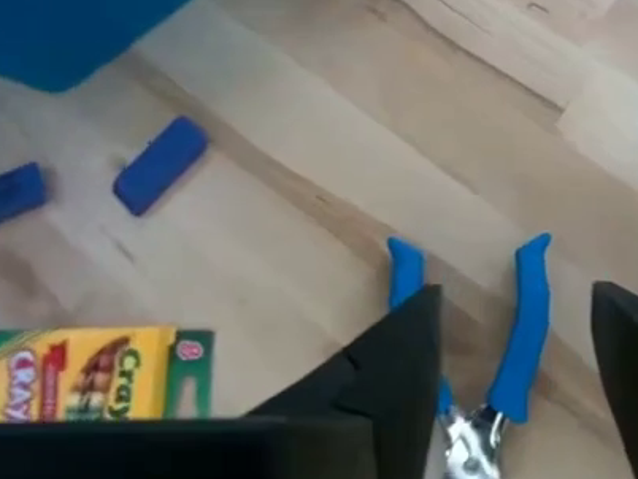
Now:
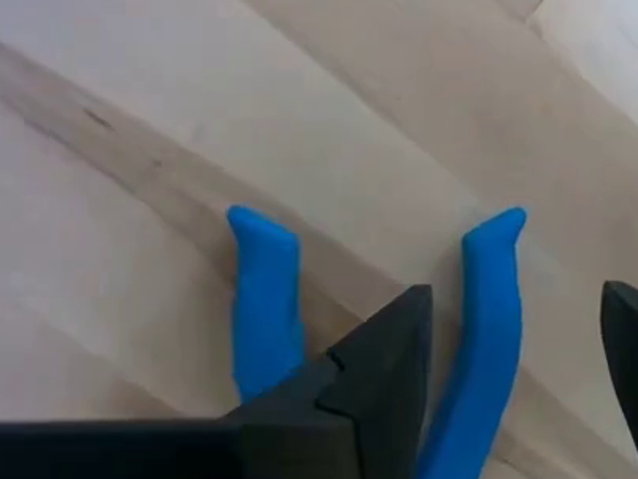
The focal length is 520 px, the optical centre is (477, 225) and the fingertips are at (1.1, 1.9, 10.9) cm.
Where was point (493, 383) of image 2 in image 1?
[529, 347]
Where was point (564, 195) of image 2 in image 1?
[580, 226]
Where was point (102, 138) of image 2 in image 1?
[322, 208]
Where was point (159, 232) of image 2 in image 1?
[349, 258]
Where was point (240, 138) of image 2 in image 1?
[392, 204]
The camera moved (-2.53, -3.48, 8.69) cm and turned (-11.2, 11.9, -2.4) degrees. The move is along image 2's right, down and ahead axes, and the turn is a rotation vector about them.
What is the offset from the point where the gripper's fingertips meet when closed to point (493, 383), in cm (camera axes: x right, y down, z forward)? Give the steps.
Same point in image 1: (529, 347)
Lens distortion: small
With the camera's turn undone = (529, 347) rotated by (11.2, -11.9, 2.4) degrees = (417, 243)
Disparity in y = 243 − 383 = -140 px
Pixels from centre = 243 − 225 = 18 px
Depth = (focal length × move down − pixels from centre × move ahead) ÷ disparity = (520 × (-3.48) − 18 × 8.69) ÷ (-140) = (-1809.6 − 156.42) ÷ (-140) = -1966.02 ÷ (-140) = 14.0 cm
Right of the camera = (x − centre x) × depth ÷ focal length = (493 − 477) × 14.0 ÷ 520 = 0.4 cm
Down from the camera = (y − centre y) × depth ÷ focal length = (383 − 225) × 14.0 ÷ 520 = 4.3 cm
From the fingertips = (right, down, depth) − fingertips = (0.4, 4.3, 14.0) − (1.1, 1.9, 10.9) = (-0.7, 2.4, 3.1) cm
Would closing now pinch that exact spot? no
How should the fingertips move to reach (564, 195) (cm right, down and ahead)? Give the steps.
Same point in image 1: (580, 226)
Lens distortion: small
With the camera's turn undone = (580, 226) rotated by (11.2, -11.9, 2.4) degrees = (473, 126)
Disparity in x = 473 − 564 = -91 px
Pixels from centre = 473 − 477 = -4 px
Depth = (focal length × move right − pixels from centre × move ahead) ÷ disparity = (520 × (-2.53) − (-4) × 8.69) ÷ (-91) = (-1315.6 − (-34.76)) ÷ (-91) = -1280.84 ÷ (-91) = 14.1 cm
Right of the camera = (x − centre x) × depth ÷ focal length = (564 − 477) × 14.1 ÷ 520 = 2.4 cm
Down from the camera = (y − centre y) × depth ÷ focal length = (195 − 225) × 14.1 ÷ 520 = -0.8 cm
From the fingertips = (right, down, depth) − fingertips = (2.4, -0.8, 14.1) − (1.1, 1.9, 10.9) = (1.3, -2.7, 3.2) cm
Would closing now pinch that exact spot? no
